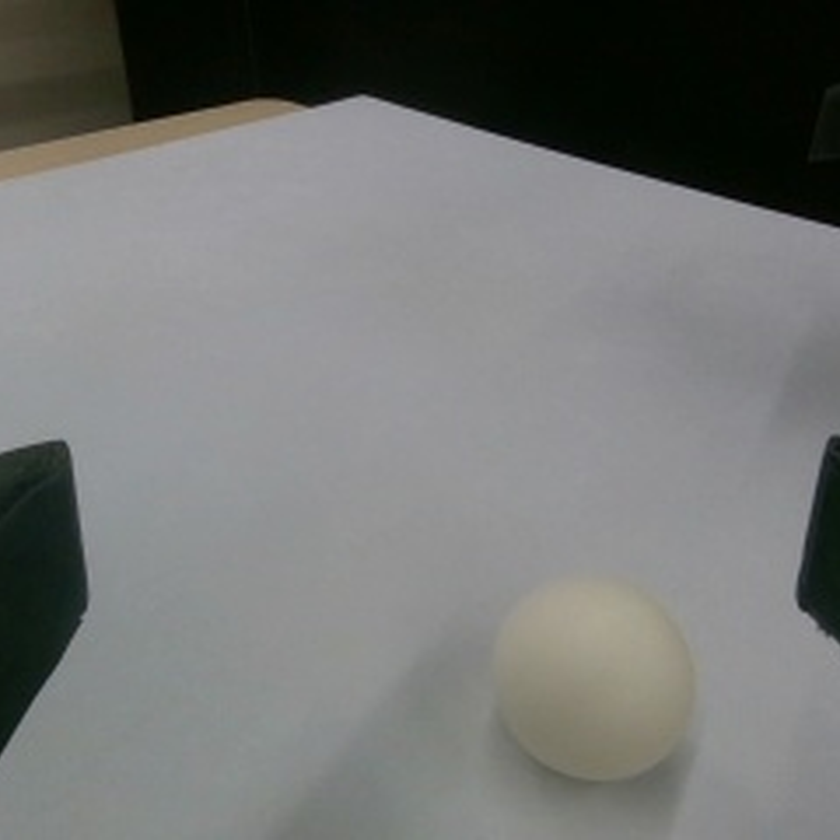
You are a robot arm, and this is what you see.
| the egg measured width (inches) | 1.5 |
| the egg z distance from camera (inches) | 5.8 |
